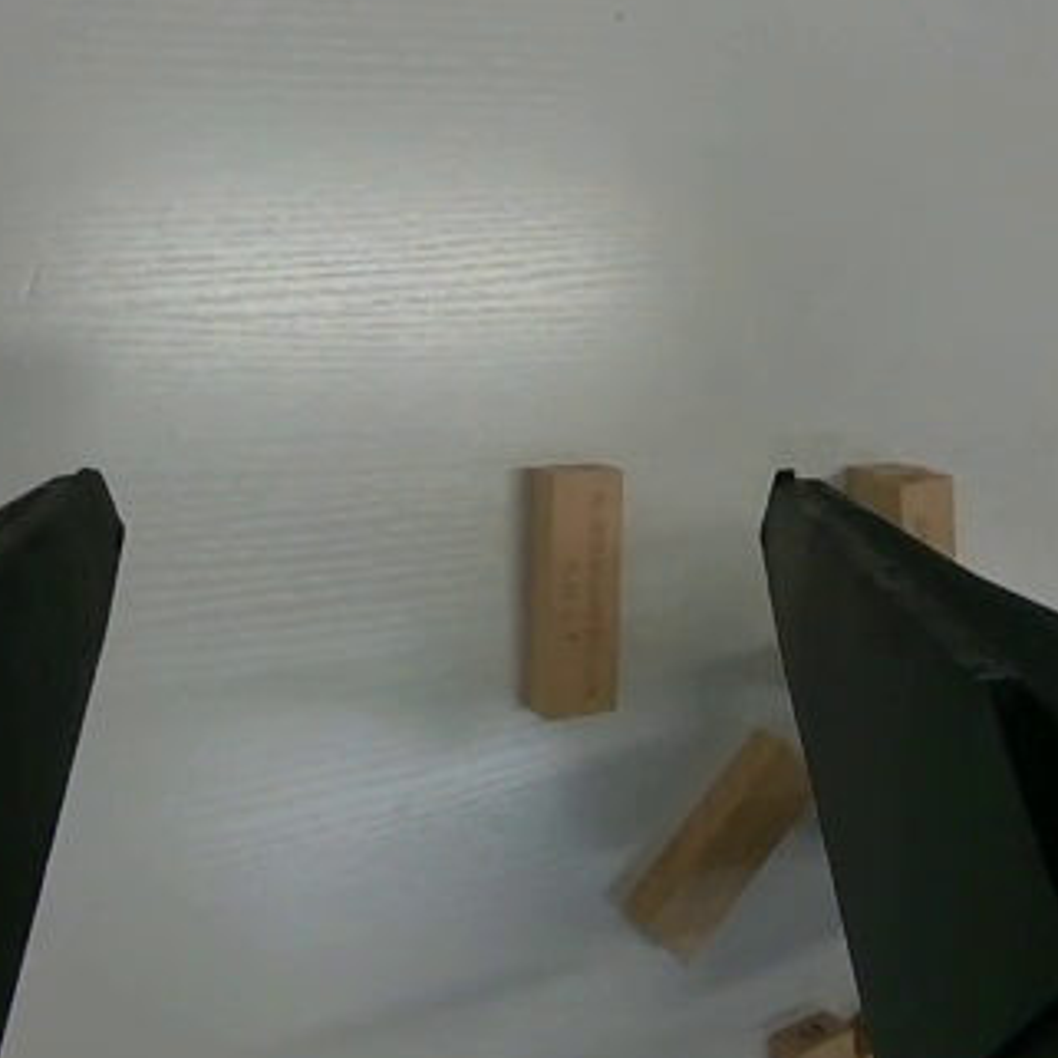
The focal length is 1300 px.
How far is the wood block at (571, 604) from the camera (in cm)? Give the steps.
True size ≈ 7.5 cm
Edges: (568, 717), (576, 467)
Apparent size = √((576 − 568)² + (717 − 467)²) = 250 px
Distance = focal length × true size ÷ apparent size = 1300 × 7.5 ÷ 250 = 39.0 cm
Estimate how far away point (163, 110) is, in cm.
33.2
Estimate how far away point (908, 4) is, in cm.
44.5
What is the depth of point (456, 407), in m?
0.375
